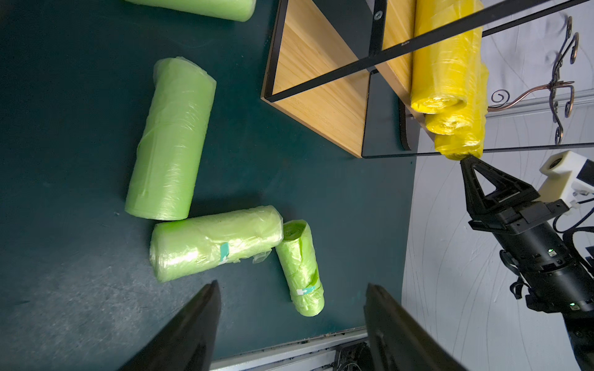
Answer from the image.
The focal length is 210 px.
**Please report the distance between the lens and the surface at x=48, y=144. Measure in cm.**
16.2 cm

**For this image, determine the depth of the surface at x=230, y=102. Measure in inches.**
10.4 in

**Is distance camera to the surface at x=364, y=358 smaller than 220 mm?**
nope

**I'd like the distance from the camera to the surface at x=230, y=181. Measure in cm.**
26.8 cm

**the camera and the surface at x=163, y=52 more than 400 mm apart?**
nope

